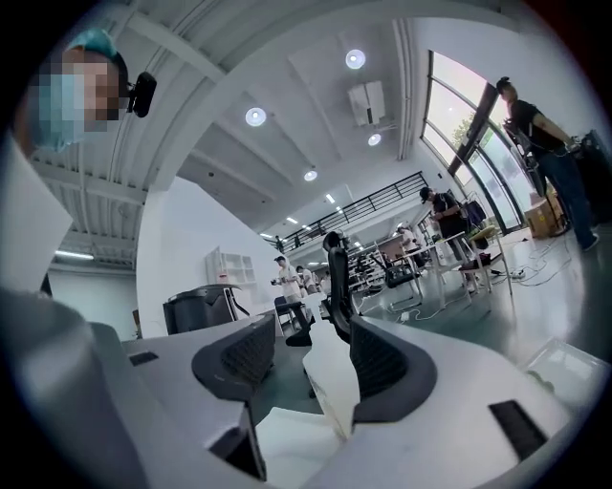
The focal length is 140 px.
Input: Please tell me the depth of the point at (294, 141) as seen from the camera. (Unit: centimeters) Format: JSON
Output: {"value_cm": 481}
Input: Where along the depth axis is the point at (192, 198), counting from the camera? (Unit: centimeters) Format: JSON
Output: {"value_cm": 254}
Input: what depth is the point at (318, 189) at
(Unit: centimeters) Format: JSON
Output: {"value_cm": 671}
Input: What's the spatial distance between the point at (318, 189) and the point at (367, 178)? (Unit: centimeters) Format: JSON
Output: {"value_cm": 233}
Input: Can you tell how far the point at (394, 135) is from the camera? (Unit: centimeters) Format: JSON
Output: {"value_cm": 467}
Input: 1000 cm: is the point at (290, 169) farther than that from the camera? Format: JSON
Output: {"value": false}
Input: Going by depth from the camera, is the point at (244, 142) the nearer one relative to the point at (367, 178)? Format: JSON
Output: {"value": true}
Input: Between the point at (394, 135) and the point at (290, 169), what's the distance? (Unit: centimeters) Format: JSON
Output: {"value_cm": 479}
